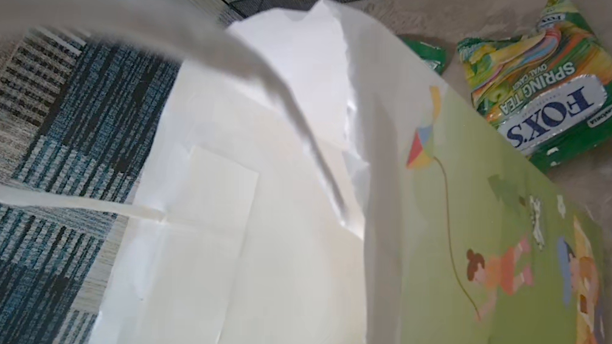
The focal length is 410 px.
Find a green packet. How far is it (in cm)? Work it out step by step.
Position in the image: (555, 93)
Edges: (521, 36), (589, 148)
Apparent size = sqrt((589 - 521)**2 + (148 - 36)**2) = 131 px
Physical size ~ 11.2 cm
Depth = focal length * physical size / apparent size = 410 * 11.2 / 131 = 35.1 cm
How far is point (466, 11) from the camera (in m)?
0.499
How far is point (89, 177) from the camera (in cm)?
63.6
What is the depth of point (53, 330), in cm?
63.6
